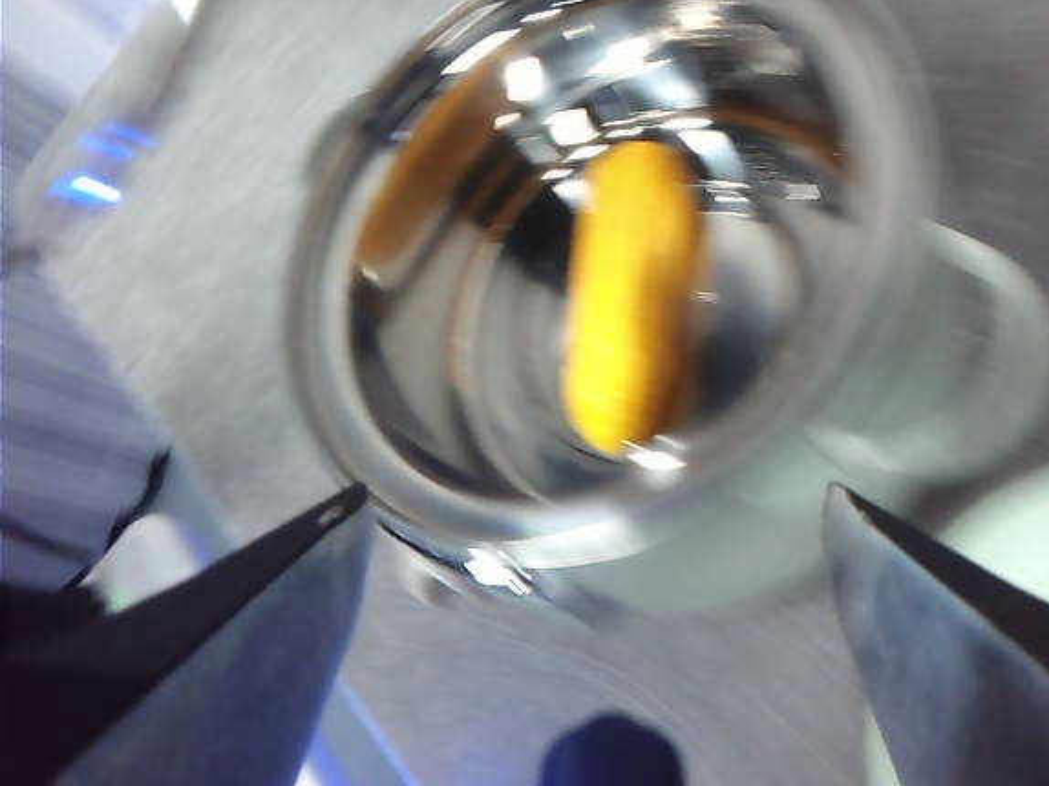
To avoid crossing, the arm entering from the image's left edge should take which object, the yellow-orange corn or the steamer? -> the steamer
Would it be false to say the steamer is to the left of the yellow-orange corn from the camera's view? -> no
